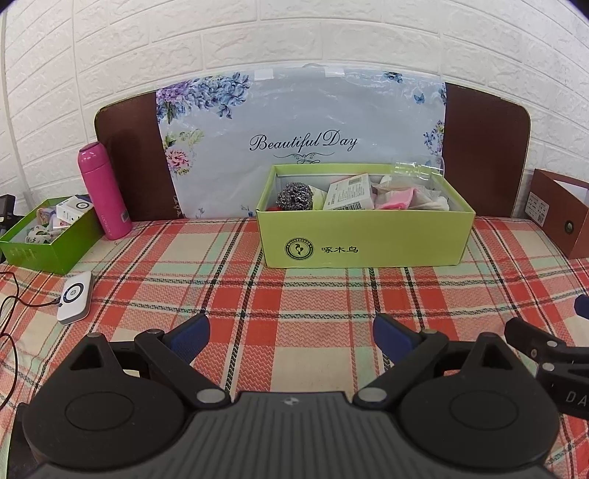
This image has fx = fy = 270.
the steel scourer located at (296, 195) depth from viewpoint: 15.3 inches.
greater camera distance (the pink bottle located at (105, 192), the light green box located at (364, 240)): The pink bottle.
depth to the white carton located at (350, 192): 14.7 inches.
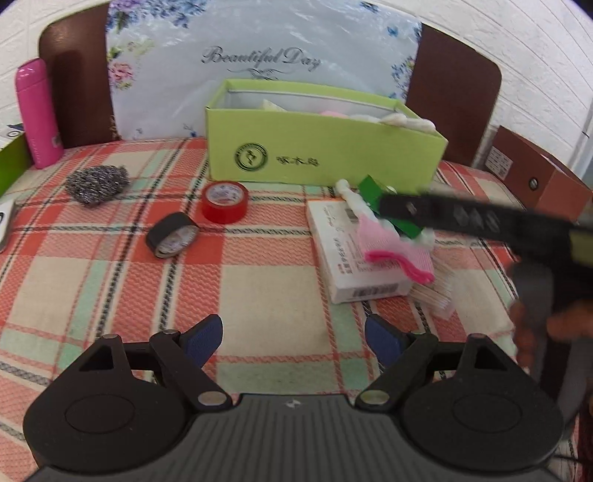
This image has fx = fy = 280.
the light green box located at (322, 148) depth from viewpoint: 11.0 inches.
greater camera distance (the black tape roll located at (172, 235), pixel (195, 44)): Pixel (195, 44).
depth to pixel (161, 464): 1.4 inches.
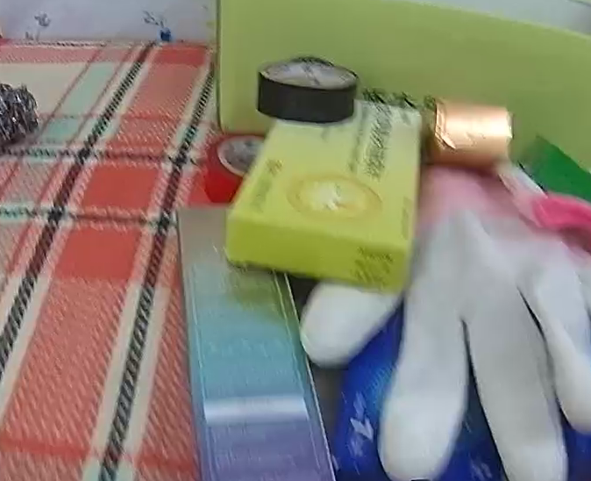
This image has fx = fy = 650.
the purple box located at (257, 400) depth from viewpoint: 7.7 inches.
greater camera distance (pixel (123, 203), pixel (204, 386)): Pixel (123, 203).
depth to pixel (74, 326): 9.4 inches.
